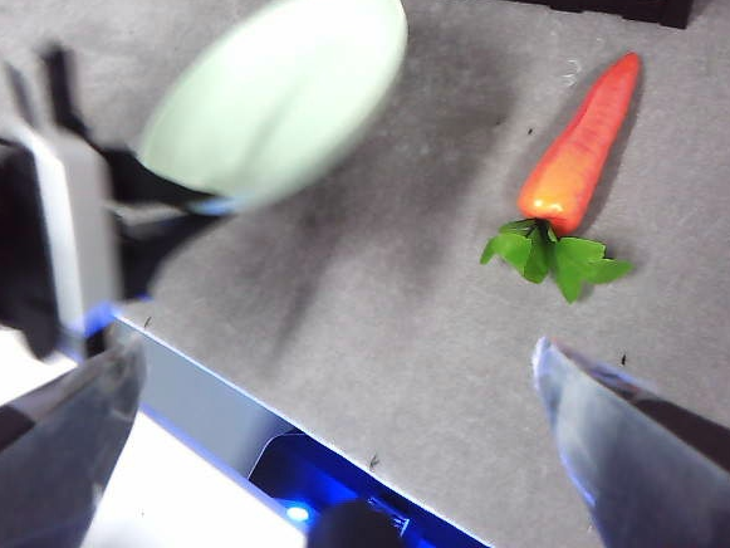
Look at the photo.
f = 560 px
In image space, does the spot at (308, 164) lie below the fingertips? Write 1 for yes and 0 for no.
0.
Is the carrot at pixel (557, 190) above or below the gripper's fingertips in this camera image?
Above.
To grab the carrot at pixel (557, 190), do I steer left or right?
Right.
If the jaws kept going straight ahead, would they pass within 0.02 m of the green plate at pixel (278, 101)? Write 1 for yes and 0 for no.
0
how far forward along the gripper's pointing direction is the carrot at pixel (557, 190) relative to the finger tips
0.21 m.
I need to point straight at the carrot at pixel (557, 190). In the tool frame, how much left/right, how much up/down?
Right 0.13 m, then down 0.02 m.
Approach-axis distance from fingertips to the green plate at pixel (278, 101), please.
0.29 m.
